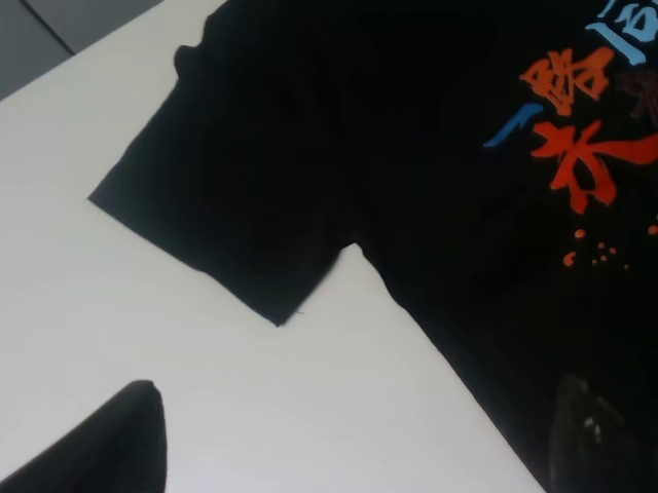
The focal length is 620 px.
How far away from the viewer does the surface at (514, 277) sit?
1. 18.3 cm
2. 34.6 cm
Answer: 2. 34.6 cm
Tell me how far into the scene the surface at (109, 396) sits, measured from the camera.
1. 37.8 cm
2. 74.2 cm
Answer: 1. 37.8 cm
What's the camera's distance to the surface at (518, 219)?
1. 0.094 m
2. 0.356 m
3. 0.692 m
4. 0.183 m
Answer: 2. 0.356 m
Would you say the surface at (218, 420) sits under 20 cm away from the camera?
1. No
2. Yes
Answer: 1. No
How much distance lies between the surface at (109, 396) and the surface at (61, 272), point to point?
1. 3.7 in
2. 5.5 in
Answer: 1. 3.7 in
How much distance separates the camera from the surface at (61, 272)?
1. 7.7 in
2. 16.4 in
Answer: 2. 16.4 in
